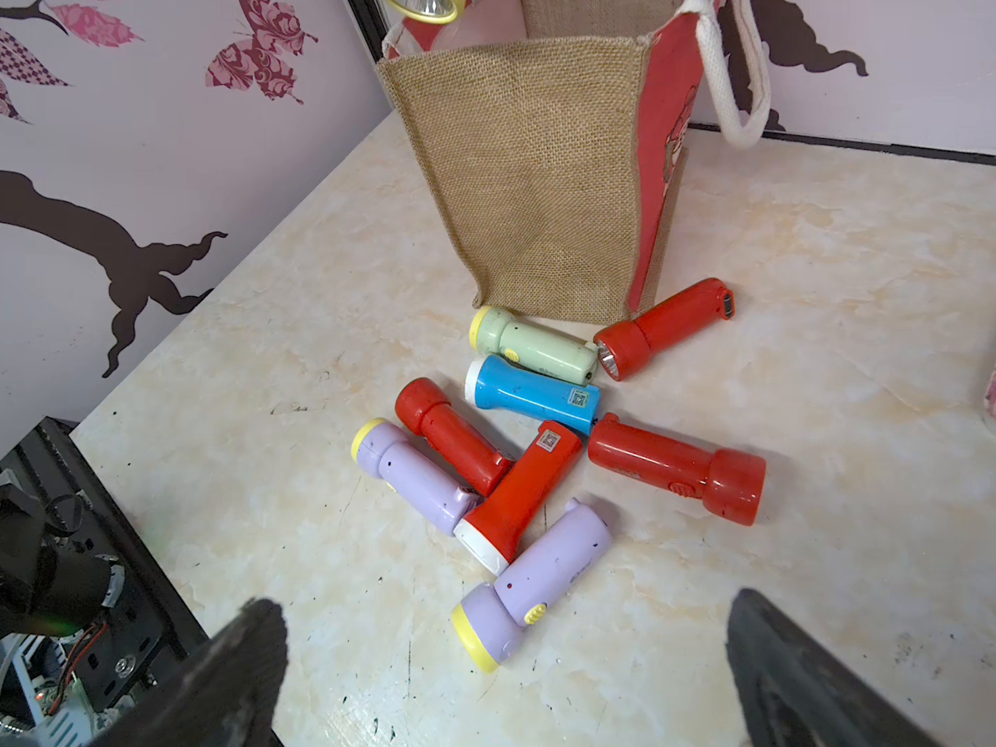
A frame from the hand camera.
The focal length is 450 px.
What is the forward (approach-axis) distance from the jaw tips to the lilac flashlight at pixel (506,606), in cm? 14.5
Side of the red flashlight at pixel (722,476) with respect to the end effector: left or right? right
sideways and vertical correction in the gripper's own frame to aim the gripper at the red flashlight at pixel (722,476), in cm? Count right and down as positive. [14.6, 11.5]
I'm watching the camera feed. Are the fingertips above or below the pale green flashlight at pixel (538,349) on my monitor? below
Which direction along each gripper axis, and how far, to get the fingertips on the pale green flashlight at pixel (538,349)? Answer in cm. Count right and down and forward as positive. [2.6, 8.6, 31.5]
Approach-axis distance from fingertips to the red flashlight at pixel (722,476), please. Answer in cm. 18.5
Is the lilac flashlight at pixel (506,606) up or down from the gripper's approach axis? down
